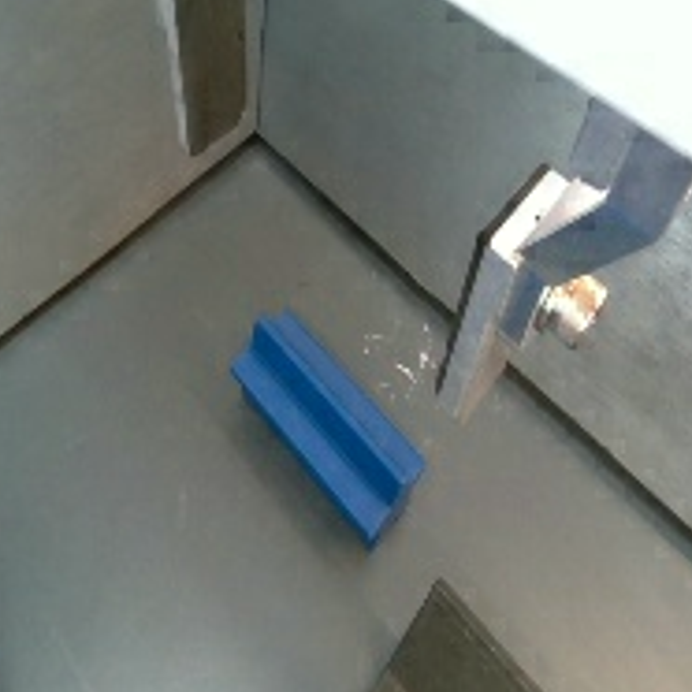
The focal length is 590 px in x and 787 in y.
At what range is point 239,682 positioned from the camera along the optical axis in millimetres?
260

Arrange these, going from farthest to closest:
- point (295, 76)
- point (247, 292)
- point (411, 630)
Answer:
point (295, 76) > point (247, 292) > point (411, 630)

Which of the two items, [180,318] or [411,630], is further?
[180,318]

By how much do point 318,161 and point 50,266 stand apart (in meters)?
0.181

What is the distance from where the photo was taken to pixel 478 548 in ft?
0.994

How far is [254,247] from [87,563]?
0.594ft

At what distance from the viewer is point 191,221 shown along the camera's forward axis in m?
0.387

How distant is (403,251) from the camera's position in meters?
0.373

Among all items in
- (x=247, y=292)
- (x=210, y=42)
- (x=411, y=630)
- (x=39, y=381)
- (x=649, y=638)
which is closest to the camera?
(x=210, y=42)

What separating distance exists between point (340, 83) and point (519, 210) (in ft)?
0.994

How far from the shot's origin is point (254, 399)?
29.9cm

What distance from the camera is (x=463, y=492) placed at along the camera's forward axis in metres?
0.317

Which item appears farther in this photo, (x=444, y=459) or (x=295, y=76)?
(x=295, y=76)

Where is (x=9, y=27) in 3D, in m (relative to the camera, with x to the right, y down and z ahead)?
(-0.192, -0.137, 0.315)

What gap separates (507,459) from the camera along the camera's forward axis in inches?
12.94

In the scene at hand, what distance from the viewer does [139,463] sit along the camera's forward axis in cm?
30.3

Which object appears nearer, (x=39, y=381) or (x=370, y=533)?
(x=370, y=533)

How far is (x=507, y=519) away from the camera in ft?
1.024

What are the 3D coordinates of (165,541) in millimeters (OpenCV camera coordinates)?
(-91, 74, 286)

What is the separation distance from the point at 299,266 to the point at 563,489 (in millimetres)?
184

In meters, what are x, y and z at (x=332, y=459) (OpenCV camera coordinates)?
(-0.007, 0.042, 0.287)

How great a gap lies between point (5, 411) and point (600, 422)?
32.8 centimetres

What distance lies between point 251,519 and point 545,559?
0.492ft
